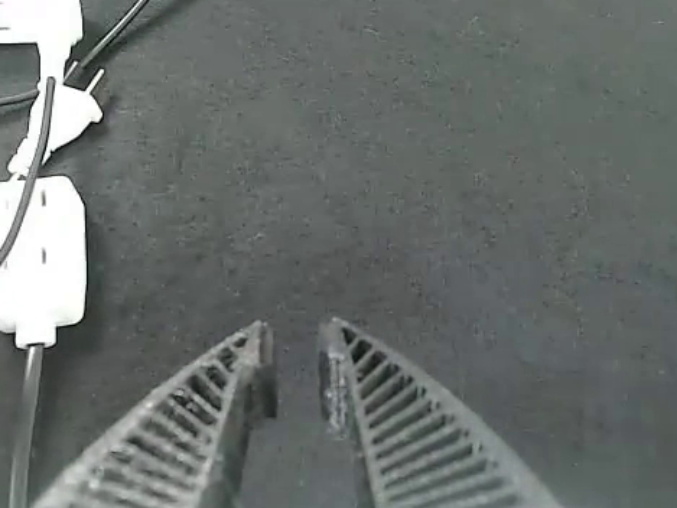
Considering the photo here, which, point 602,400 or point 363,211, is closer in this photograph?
point 602,400

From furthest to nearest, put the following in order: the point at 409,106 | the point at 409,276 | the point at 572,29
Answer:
the point at 572,29 → the point at 409,106 → the point at 409,276

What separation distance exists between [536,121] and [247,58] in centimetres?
12.5

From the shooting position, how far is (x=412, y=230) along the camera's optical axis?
248 millimetres

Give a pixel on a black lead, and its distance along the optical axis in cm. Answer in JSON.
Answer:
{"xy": [19, 211], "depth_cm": 20.9}

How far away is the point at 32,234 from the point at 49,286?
19 mm

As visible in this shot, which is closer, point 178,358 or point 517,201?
point 178,358

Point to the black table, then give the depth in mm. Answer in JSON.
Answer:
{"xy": [523, 132], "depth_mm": 274}

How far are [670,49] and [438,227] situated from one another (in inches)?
5.92

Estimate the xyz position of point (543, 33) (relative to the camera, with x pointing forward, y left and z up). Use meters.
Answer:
(0.300, -0.093, 0.100)

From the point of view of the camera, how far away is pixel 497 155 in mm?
267

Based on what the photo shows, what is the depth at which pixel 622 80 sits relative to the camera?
292 millimetres

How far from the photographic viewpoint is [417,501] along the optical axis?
8.7 cm

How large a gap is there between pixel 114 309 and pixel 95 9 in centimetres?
14.1

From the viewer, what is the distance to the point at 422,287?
23.7cm

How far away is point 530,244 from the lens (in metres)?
0.250

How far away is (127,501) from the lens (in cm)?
8.6

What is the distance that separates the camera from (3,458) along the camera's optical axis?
19.8cm

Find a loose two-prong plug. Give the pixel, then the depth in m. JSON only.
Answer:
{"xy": [80, 101], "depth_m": 0.246}

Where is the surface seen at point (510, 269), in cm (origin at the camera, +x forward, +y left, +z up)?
(24.4, -6.4, -0.6)
